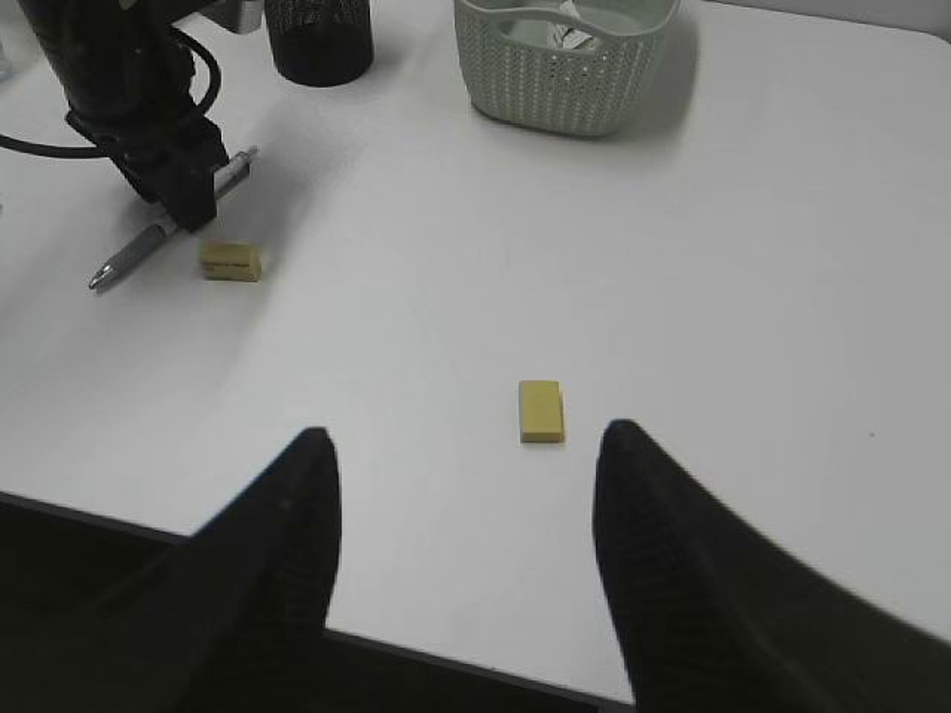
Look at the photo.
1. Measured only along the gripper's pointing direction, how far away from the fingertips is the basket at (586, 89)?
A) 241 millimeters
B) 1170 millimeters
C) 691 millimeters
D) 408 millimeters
D
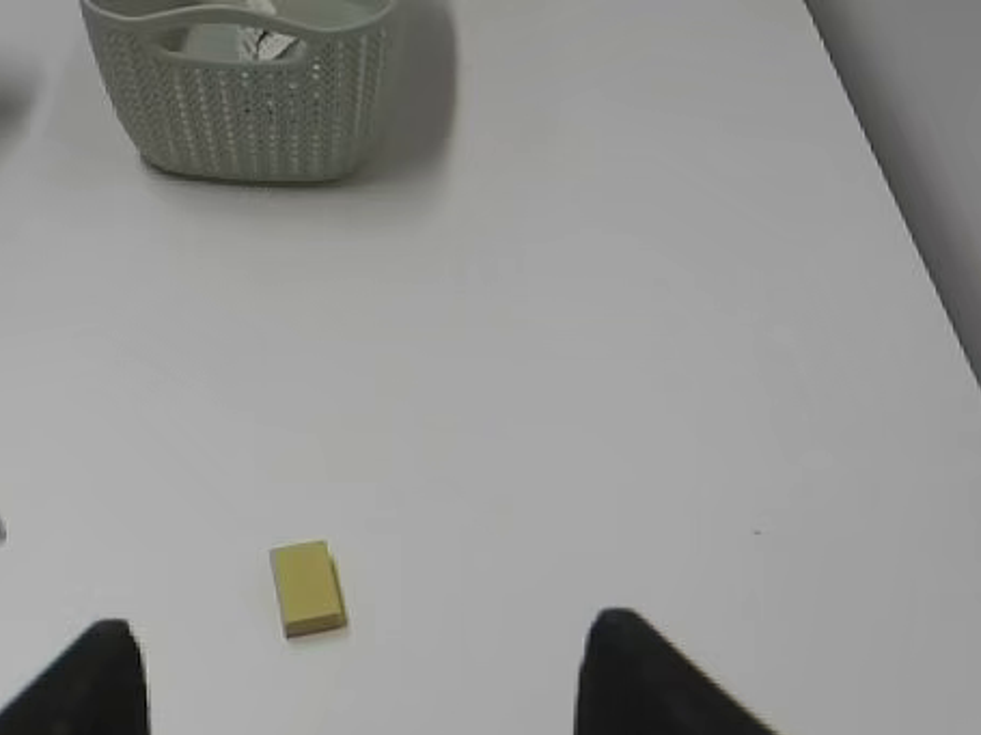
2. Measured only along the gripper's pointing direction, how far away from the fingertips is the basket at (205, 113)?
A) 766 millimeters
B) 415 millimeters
B
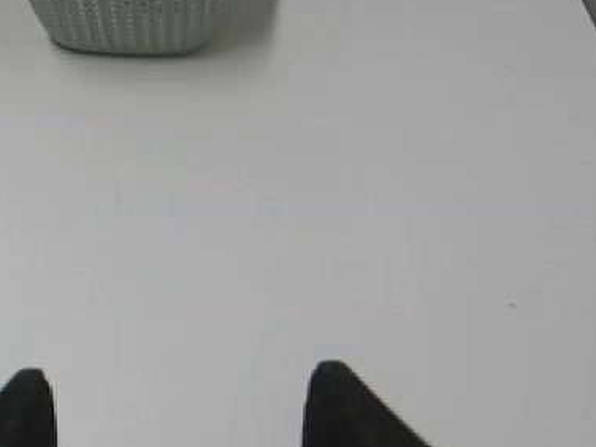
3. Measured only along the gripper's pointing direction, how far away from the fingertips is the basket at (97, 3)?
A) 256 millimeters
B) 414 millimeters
B
